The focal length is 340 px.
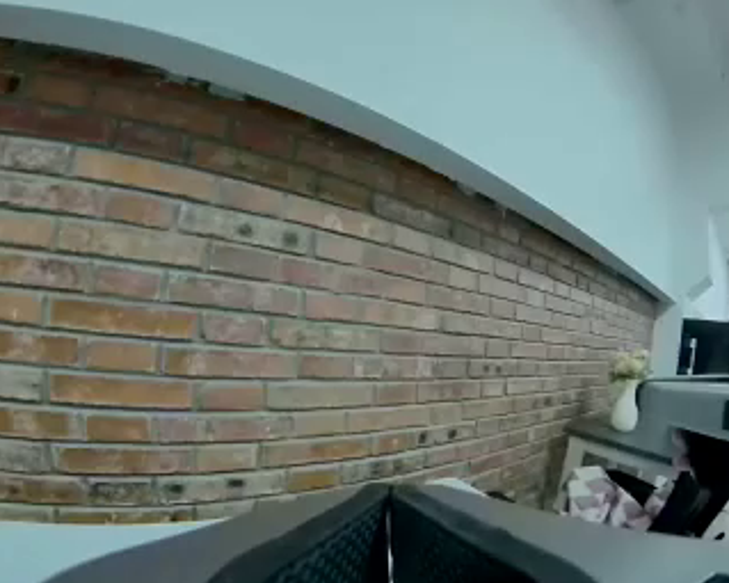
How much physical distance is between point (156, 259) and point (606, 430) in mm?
1444

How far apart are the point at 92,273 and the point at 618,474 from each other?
146.0 cm

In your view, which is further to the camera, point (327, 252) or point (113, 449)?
point (327, 252)

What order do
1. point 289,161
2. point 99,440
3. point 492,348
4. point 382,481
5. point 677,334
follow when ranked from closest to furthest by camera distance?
point 99,440 → point 289,161 → point 382,481 → point 492,348 → point 677,334

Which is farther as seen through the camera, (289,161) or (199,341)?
(289,161)

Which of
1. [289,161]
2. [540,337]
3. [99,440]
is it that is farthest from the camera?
[540,337]

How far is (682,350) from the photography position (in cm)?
122.3

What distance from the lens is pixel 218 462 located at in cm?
54.6

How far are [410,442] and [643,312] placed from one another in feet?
6.201

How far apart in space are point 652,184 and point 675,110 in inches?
49.66

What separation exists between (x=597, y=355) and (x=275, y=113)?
1.553 m

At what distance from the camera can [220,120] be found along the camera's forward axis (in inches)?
21.90

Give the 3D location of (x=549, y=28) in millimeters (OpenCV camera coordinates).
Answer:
(593, -881, 907)

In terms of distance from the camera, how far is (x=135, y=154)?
1.600 ft

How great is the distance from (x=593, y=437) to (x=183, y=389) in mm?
1239

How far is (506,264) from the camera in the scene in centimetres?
96.0

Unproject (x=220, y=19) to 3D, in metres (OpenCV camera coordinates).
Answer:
(-0.210, -0.397, 0.417)

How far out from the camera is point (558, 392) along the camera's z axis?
115.5 centimetres

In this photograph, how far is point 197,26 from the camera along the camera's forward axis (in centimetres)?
40.2

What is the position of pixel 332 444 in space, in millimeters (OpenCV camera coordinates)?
(-68, 314, 664)

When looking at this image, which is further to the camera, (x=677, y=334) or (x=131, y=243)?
(x=677, y=334)

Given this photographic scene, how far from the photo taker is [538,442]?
1085mm

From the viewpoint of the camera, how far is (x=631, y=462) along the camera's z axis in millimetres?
848
